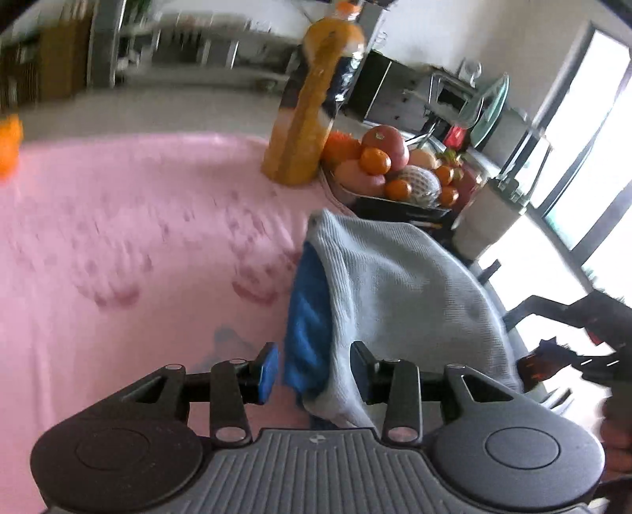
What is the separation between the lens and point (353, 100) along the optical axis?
202.6cm

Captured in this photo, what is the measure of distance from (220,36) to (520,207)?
2.115m

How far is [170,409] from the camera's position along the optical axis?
6.6cm

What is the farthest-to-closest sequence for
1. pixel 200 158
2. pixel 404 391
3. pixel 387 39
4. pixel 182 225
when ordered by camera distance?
1. pixel 387 39
2. pixel 200 158
3. pixel 182 225
4. pixel 404 391

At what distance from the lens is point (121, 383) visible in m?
0.187

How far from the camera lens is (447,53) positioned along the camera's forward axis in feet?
6.367

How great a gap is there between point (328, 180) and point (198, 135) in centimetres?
25.4

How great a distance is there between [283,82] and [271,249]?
7.020ft

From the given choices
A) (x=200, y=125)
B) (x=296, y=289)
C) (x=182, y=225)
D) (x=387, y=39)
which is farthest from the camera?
(x=387, y=39)

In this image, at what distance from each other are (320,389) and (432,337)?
112 mm

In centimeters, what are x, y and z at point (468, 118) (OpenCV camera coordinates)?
(91.9, -99.4, 145.9)

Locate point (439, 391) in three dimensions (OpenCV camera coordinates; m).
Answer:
(0.040, 0.038, 0.088)

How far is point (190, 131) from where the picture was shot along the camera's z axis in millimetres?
1226

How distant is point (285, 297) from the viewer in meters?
0.298

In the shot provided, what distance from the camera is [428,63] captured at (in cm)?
199.6

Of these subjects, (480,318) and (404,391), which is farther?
(480,318)

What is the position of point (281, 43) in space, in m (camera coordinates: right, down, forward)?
(-0.284, -1.737, 1.650)

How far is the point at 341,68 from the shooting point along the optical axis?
304mm

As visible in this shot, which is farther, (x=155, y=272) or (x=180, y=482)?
(x=155, y=272)

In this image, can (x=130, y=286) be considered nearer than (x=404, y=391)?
No

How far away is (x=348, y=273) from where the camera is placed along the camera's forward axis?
251 mm

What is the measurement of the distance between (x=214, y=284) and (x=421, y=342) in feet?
0.662

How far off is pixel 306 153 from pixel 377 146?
0.365 feet
